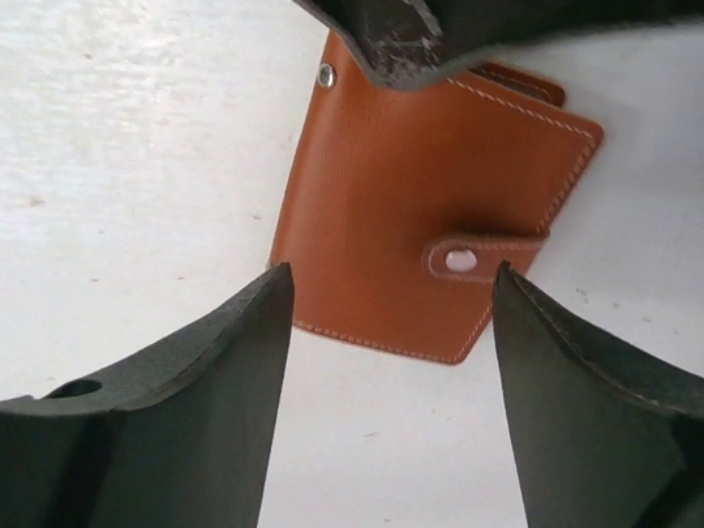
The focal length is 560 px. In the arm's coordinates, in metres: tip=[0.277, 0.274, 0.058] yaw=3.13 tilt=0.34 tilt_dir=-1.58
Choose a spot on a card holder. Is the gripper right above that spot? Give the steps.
Card holder: at (436, 172)
Spot straight below the gripper: (391, 220)
Error right in the picture ≈ 0.013 m
Error up in the picture ≈ 0.017 m
Picture right, in the arm's axes = (cos(yaw), sin(yaw)) = (cos(3.13), sin(3.13)) = (-1.000, 0.012)
Picture up, in the arm's axes = (-sin(yaw), cos(yaw)) = (-0.012, -1.000)
Move = error right · picture right + error up · picture up = 0.013 · (-1.000, 0.012) + 0.017 · (-0.012, -1.000) = (-0.013, -0.017) m
Goal = tip + move = (0.277, 0.274) + (-0.013, -0.017) = (0.264, 0.257) m
Distance to move = √((-0.013)² + (-0.017)²) = 0.021 m
Lined up (within 0.02 m)? 0.021 ≥ 0.02, so no
